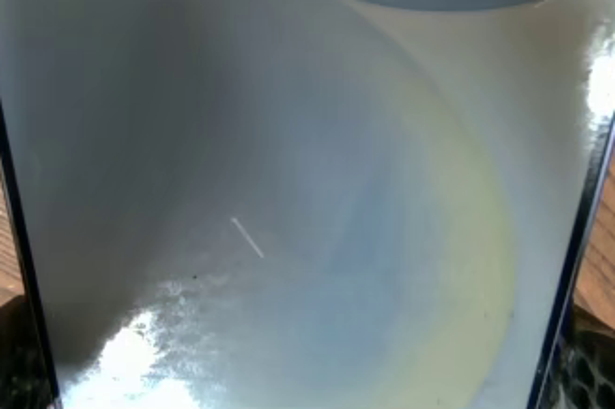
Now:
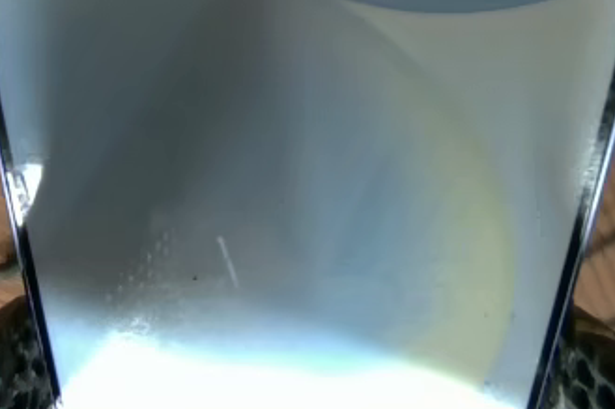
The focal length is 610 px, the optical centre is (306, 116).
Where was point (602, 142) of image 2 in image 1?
moved
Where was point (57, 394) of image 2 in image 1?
moved
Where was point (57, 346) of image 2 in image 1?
moved
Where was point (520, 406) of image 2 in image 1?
moved
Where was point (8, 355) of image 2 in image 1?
on the gripper
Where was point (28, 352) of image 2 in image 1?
on the gripper
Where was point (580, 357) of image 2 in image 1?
on the gripper
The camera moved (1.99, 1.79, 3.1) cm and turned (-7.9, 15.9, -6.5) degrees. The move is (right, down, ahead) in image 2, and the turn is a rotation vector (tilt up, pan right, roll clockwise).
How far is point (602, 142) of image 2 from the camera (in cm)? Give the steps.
Same point in image 1: it moved, so can't triangulate
Estimated depth ~ 7.0 cm
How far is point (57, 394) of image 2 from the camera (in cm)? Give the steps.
Same point in image 1: it moved, so can't triangulate
Estimated depth ~ 9.0 cm
